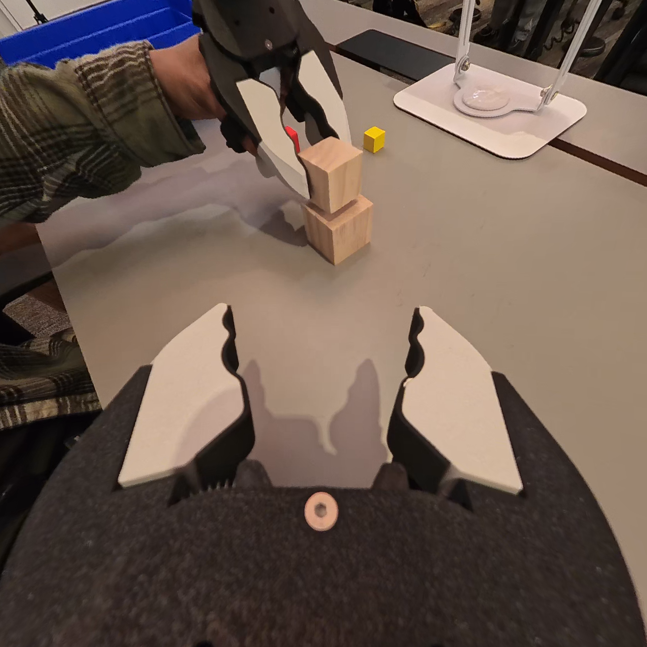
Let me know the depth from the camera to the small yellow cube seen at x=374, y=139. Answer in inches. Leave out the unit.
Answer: 14.0
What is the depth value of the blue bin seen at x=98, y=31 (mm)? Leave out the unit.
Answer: 455
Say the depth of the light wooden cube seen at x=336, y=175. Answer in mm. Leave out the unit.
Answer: 215
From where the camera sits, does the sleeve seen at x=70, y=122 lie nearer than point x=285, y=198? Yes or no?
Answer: yes
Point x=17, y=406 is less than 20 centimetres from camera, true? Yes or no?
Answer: no
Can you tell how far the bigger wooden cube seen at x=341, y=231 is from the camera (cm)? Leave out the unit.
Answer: 25.6
